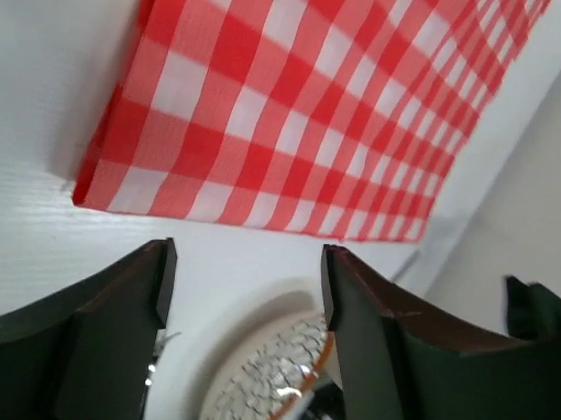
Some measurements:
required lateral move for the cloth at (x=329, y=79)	right
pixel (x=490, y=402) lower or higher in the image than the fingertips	lower
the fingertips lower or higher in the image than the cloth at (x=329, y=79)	lower
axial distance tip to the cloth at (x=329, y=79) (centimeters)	20
